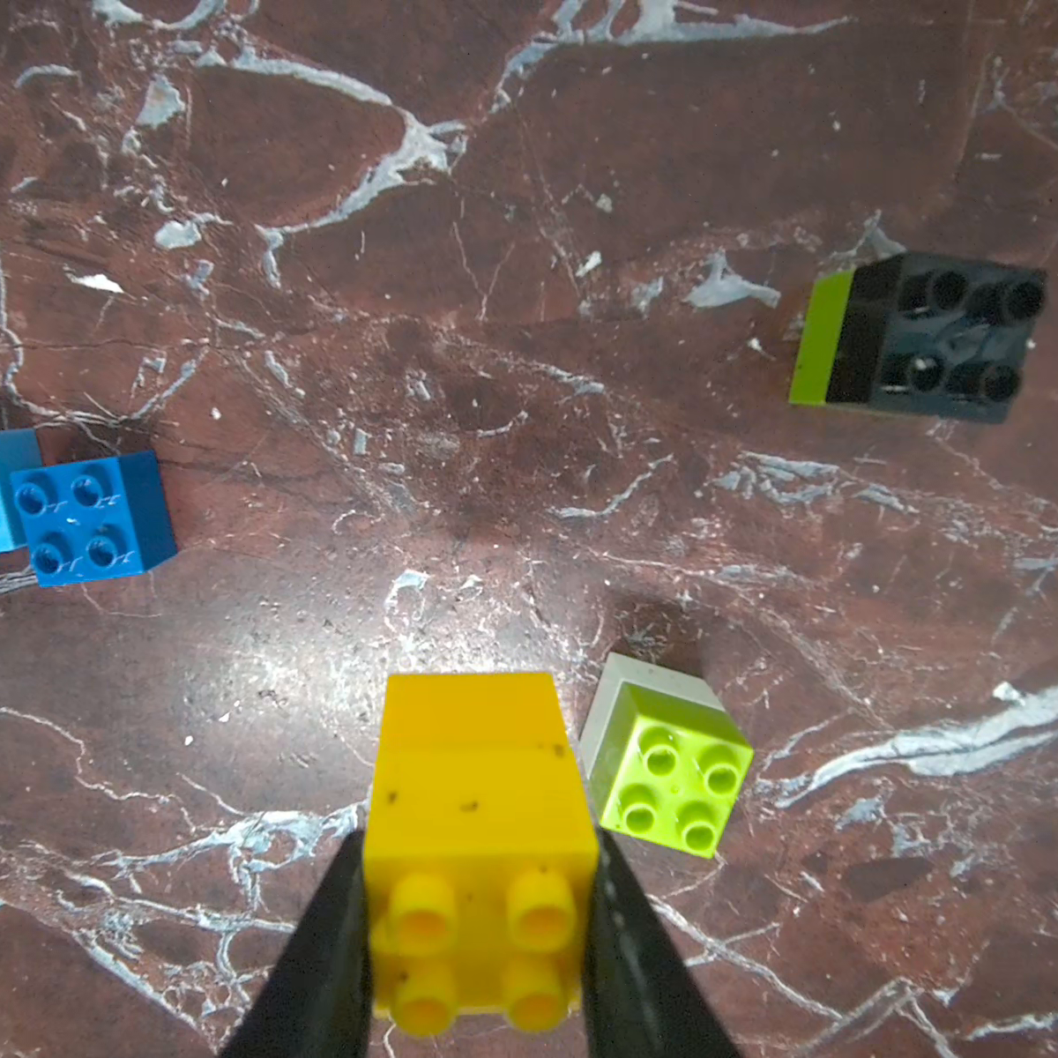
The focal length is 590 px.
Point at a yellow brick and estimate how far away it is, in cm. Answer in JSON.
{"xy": [479, 835], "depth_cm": 8.2}
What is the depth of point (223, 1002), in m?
0.220
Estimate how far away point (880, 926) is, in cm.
20.5
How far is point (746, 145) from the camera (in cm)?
16.1
